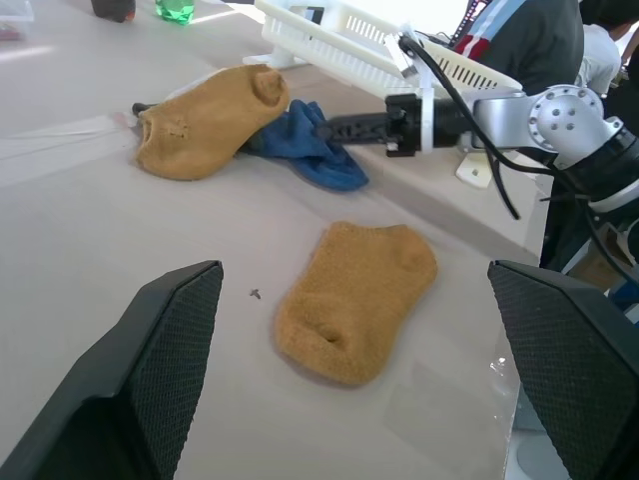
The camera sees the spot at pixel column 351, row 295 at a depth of 265 mm.
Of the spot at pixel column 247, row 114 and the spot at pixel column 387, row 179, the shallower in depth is the spot at pixel column 247, row 114.
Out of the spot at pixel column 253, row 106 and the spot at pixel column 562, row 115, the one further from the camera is the spot at pixel column 253, row 106.
